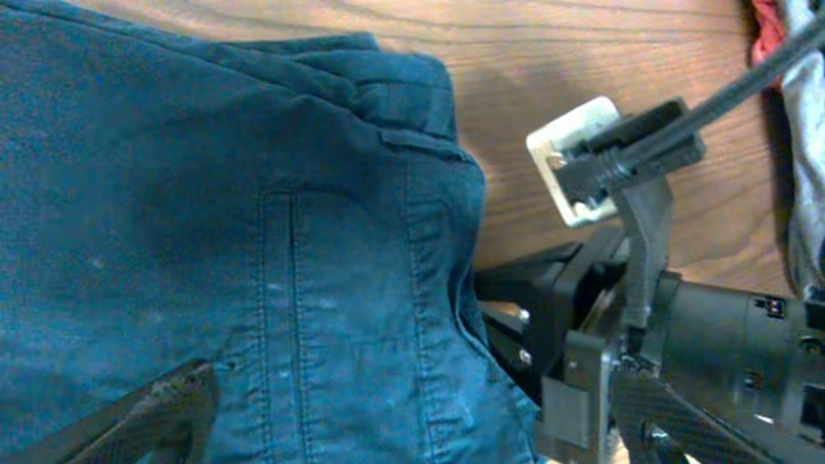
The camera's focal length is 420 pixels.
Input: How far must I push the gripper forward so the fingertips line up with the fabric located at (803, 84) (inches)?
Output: 11.0 in
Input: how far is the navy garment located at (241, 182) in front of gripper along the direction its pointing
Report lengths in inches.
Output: 5.0 in
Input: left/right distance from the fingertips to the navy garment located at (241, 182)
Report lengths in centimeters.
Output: 8.6 cm to the left
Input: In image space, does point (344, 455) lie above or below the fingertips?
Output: below
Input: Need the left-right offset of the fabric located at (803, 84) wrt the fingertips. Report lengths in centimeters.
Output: 31.0 cm to the right
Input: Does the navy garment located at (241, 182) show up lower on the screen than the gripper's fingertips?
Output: no
